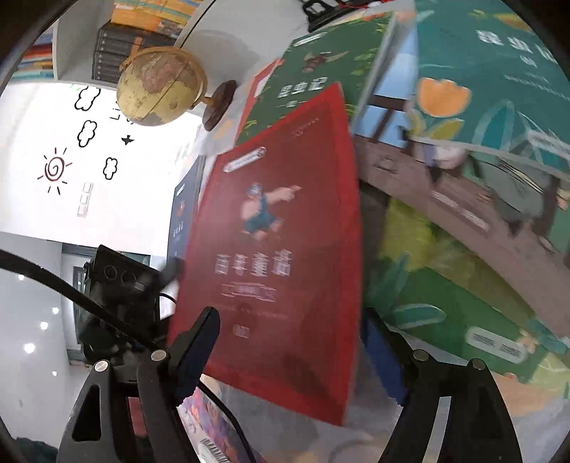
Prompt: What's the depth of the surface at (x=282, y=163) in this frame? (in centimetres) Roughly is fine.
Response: 16cm.

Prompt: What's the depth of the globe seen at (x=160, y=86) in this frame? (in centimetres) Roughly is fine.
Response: 26cm.

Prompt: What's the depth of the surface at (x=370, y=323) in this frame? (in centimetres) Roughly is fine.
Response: 10cm.

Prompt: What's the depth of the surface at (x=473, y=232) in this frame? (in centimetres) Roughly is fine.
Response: 7cm.

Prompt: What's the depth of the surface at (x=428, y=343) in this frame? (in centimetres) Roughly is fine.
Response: 9cm.

